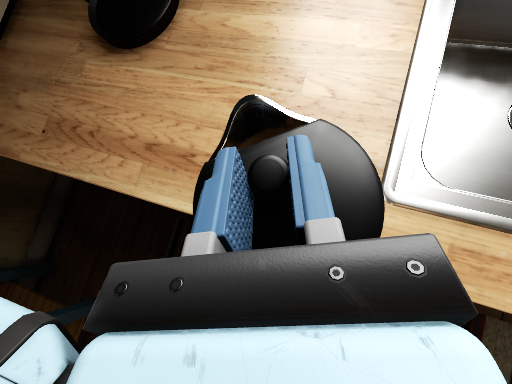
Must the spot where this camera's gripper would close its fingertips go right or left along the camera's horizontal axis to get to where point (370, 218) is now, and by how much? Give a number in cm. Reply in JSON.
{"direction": "right", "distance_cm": 5.7}

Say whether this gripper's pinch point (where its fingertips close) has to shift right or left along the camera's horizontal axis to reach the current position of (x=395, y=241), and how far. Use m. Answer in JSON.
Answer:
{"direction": "right", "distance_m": 0.029}

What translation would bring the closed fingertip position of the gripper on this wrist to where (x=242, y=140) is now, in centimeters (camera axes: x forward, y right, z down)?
(6.0, -1.7, -2.9)

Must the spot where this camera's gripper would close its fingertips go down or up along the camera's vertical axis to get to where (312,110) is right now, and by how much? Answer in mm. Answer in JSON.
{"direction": "up", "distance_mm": 110}

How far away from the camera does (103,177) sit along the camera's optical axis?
0.42 metres

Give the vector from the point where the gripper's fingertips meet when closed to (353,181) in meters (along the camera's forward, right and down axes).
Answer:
(0.007, 0.049, 0.006)

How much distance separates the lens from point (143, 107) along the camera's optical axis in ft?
1.40

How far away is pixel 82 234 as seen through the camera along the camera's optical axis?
4.888ft

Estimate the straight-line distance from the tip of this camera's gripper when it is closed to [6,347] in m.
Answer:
0.18

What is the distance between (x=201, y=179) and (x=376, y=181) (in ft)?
0.35

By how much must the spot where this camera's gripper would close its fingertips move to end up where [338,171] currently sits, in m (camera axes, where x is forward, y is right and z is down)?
(0.009, 0.041, 0.000)

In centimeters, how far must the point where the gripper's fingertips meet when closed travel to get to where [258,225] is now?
3.4

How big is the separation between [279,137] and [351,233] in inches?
2.82

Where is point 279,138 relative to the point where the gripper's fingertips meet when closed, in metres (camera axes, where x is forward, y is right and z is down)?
(0.022, 0.008, -0.022)

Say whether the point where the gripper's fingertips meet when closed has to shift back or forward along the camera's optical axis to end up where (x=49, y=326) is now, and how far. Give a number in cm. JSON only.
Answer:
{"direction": "forward", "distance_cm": 2.1}

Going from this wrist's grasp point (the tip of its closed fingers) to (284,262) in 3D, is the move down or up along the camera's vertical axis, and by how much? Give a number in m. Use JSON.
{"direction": "down", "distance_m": 0.031}

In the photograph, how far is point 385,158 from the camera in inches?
13.01

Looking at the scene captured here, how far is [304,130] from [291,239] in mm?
67

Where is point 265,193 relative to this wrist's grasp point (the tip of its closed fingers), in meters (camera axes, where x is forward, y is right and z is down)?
(-0.005, -0.002, 0.013)

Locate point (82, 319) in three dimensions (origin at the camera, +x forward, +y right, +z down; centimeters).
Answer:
(115.8, -83.2, 61.1)
